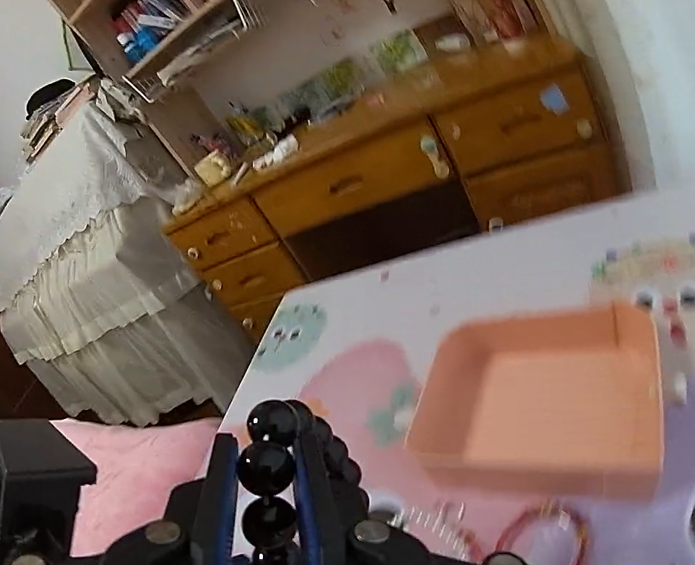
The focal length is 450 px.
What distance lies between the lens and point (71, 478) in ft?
0.335

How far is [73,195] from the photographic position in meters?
1.308

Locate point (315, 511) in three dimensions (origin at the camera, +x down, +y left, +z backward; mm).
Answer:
(46, 5, -80)

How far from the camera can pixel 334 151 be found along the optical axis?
94.8 cm

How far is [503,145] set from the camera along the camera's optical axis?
84.1 centimetres

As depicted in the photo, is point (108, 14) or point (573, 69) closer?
point (573, 69)

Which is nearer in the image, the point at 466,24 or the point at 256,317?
the point at 466,24

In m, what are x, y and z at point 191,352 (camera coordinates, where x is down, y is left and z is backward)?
(0.229, 0.513, -1.378)

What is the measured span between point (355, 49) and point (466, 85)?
62.3 centimetres

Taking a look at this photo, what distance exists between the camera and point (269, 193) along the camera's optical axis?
1.063 meters

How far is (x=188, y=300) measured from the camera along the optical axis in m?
1.379

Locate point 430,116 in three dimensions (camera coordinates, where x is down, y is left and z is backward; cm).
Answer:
(-33.5, -17.8, -84.6)

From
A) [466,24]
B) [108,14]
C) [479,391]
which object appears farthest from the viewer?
[108,14]

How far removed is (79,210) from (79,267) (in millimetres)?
206

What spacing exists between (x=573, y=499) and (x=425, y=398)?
134 mm

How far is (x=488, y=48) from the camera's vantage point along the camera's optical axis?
0.987m

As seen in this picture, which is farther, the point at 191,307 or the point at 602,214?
the point at 191,307

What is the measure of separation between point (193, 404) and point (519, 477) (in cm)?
163.5

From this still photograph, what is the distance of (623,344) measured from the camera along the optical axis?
0.298m

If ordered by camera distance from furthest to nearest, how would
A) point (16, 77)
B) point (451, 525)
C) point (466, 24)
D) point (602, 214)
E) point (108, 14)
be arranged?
point (16, 77)
point (108, 14)
point (466, 24)
point (602, 214)
point (451, 525)

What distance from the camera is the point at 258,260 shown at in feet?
3.997

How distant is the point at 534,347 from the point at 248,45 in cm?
137.7

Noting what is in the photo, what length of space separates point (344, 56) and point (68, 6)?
0.942m
